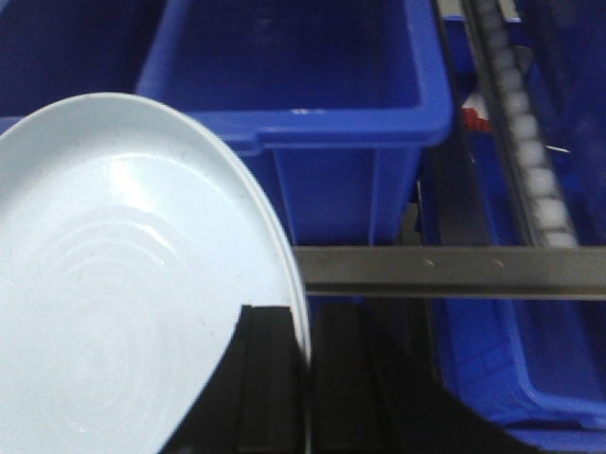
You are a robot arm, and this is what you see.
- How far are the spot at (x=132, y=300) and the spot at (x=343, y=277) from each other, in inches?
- about 12.0 inches
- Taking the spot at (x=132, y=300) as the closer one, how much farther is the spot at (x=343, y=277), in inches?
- about 11.3 inches
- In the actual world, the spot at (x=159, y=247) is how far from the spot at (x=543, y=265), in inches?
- about 14.5 inches
